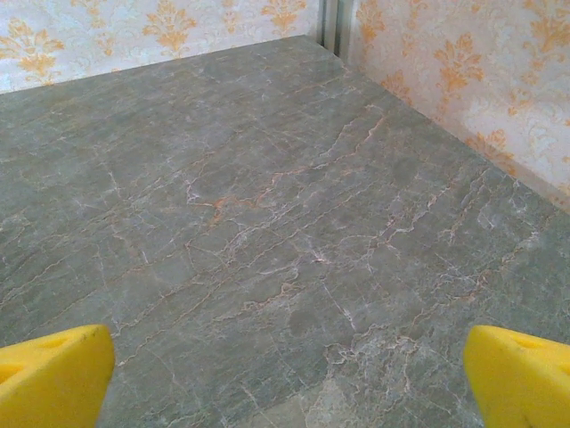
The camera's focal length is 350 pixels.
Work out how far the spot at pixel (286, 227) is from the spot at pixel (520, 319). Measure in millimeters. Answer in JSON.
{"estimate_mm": 140}
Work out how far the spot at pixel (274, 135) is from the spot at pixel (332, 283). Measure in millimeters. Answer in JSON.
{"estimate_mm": 154}
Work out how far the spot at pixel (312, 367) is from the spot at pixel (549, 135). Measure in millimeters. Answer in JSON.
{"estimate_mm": 258}
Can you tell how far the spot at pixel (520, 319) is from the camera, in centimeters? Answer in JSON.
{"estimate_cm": 18.2}
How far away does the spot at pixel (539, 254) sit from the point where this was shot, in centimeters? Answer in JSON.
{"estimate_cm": 21.1}
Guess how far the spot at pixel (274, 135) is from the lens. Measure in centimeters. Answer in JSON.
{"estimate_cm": 30.2}
